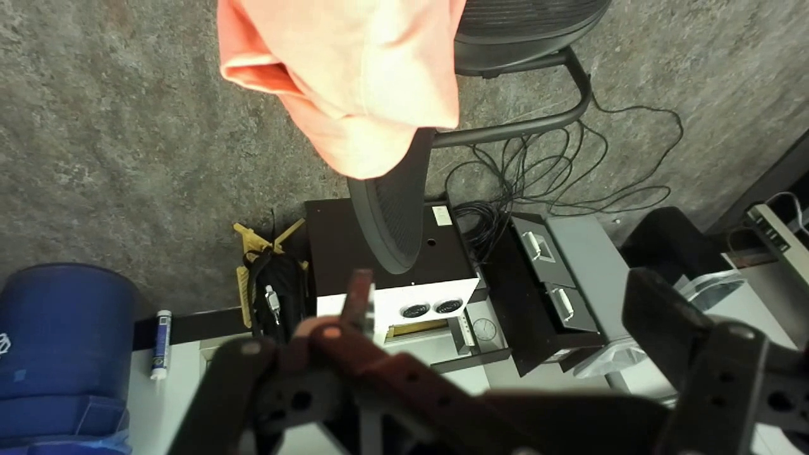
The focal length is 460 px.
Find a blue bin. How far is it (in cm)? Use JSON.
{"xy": [66, 301], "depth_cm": 196.5}
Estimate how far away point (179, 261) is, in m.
2.219
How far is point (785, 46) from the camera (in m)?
2.048
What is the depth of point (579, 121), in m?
2.053
